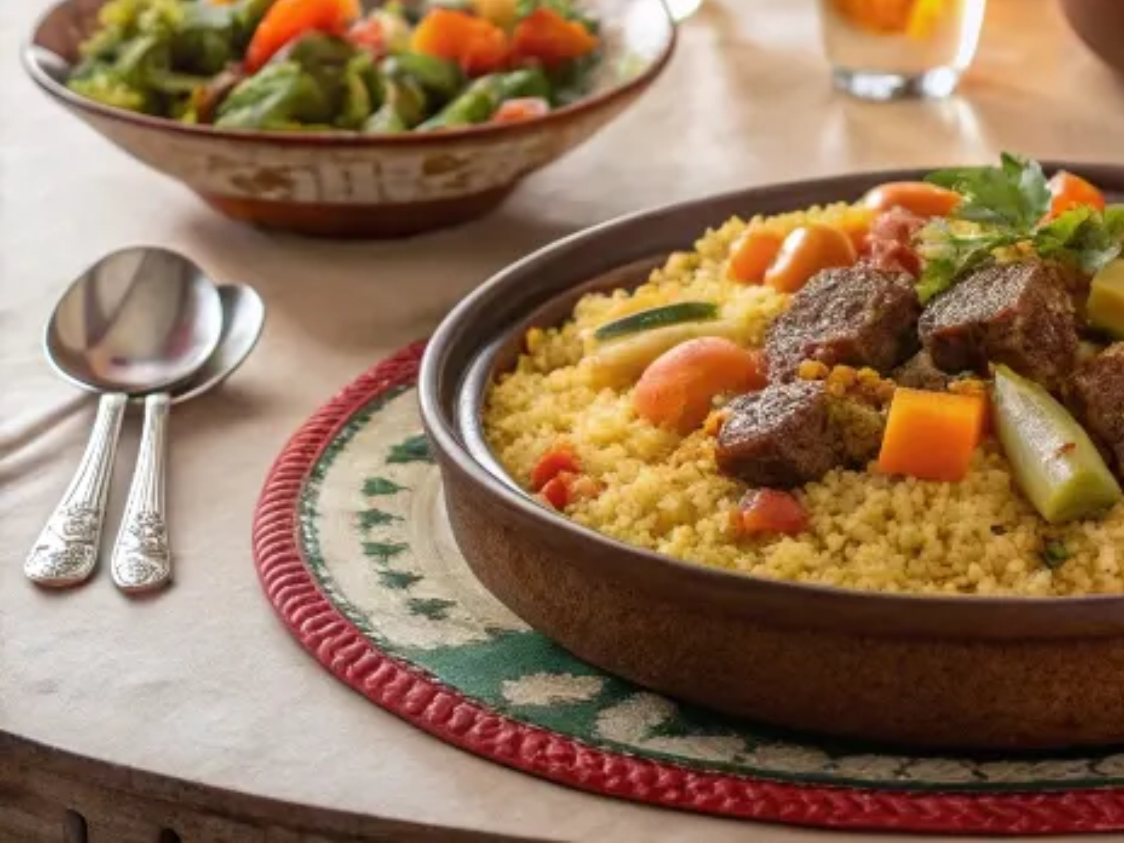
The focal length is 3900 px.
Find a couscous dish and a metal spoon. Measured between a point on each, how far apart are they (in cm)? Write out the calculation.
Couscous dish: pixel (1008, 396), depth ≈ 98.1 cm
Metal spoon: pixel (119, 362), depth ≈ 112.1 cm
Gap in the image plane ≈ 25.3 cm
Depth gap = 112.1 - 98.1 = 14.0 cm
Distance = √(gap in the image plane² + depth gap²) = √(25.3² + 14.0²) = 28.9 cm
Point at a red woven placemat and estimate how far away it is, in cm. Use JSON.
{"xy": [1064, 810], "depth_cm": 90.5}
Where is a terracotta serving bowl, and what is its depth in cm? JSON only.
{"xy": [1001, 640], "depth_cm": 90.8}
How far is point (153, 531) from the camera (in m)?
1.021
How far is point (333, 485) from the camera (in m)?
1.051
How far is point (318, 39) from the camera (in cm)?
124.9
